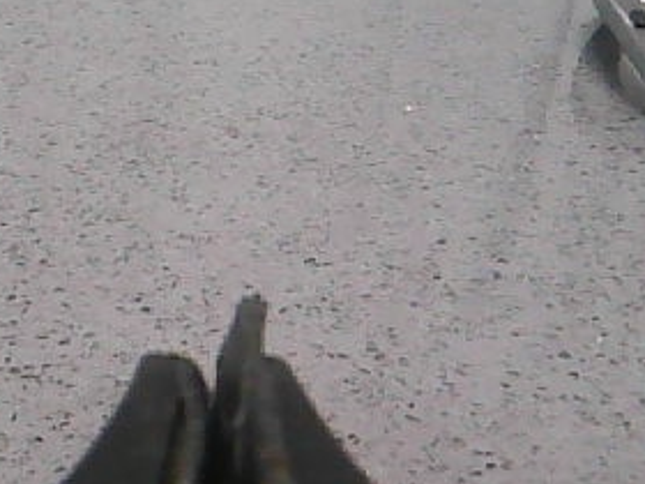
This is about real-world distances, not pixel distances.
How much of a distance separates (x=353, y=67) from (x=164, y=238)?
15.8 centimetres

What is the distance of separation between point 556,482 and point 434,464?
0.080 ft

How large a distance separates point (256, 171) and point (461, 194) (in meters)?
0.063

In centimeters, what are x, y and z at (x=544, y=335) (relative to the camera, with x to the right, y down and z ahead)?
(5.4, 2.3, 28.6)

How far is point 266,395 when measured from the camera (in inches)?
4.23

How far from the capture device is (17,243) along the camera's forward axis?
292 mm

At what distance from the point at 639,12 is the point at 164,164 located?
272 mm

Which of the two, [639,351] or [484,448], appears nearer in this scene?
[484,448]

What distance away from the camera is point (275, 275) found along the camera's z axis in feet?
0.966

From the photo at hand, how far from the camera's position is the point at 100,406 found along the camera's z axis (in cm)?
23.9

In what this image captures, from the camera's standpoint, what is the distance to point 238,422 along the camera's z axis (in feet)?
0.349

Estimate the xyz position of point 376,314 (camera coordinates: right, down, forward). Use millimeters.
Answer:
(13, 18, 284)

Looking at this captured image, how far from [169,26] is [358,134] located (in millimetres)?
118

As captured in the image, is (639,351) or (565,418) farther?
(639,351)

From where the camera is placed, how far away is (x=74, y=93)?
1.256ft

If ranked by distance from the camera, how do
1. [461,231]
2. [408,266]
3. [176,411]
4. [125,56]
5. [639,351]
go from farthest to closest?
[125,56] > [461,231] > [408,266] > [639,351] > [176,411]

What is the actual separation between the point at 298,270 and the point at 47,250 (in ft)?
0.216

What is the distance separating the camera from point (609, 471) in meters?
0.243

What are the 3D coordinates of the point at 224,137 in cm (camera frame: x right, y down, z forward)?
(-3.2, -3.4, 36.7)

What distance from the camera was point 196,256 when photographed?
29.8 cm

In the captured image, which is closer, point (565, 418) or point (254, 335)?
point (254, 335)

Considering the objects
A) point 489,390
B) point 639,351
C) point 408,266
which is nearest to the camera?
point 489,390

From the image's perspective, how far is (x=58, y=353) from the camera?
0.830 ft
